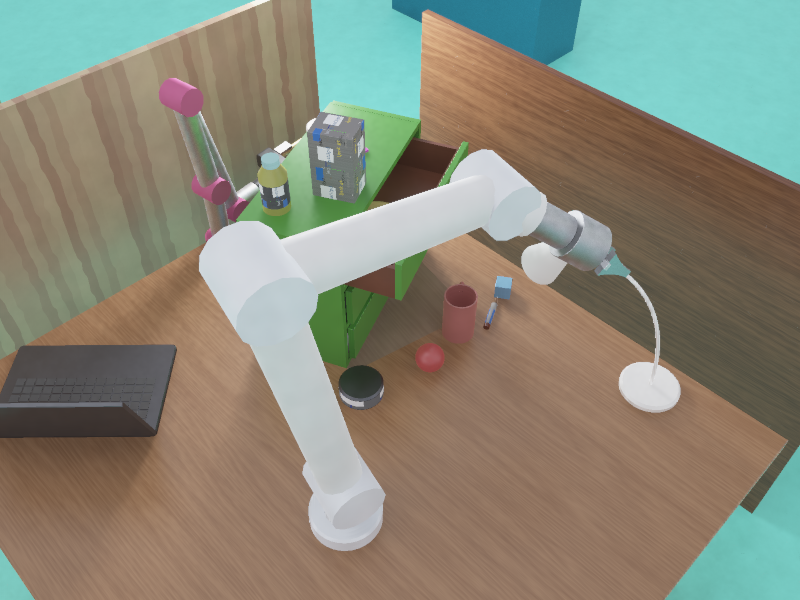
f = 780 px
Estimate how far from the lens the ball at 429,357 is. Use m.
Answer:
1.48 m
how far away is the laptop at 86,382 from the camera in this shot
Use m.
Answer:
1.48 m
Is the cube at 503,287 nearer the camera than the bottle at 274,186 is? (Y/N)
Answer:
N
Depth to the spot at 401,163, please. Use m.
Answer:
1.61 m
